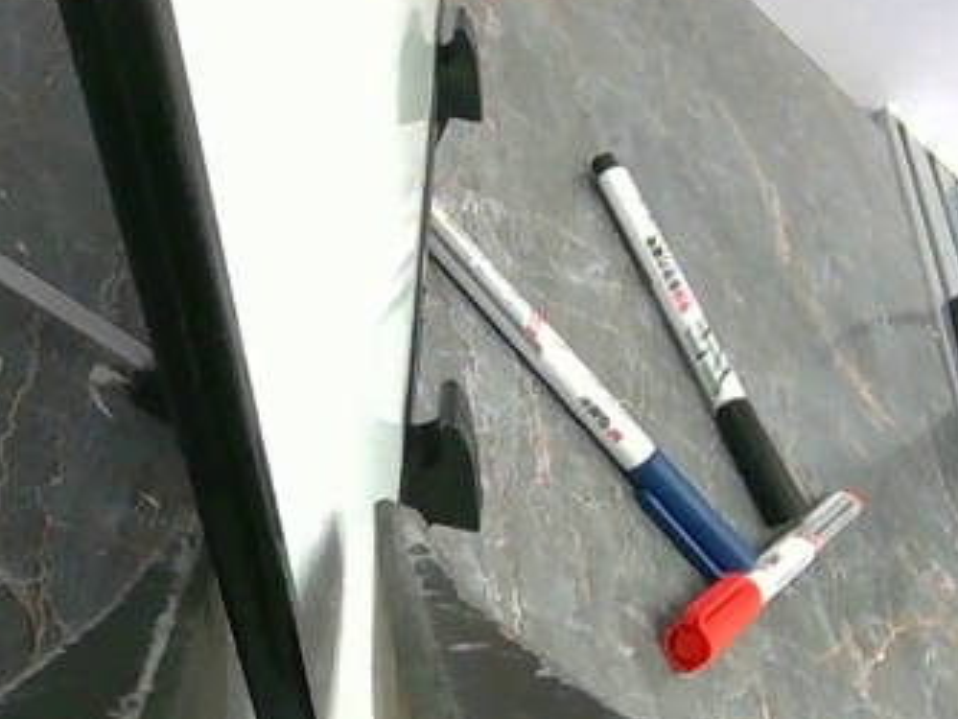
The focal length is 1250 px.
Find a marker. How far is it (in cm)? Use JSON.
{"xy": [766, 473], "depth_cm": 37.7}
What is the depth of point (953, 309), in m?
0.629
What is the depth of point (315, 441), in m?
0.123
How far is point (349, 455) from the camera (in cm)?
15.1
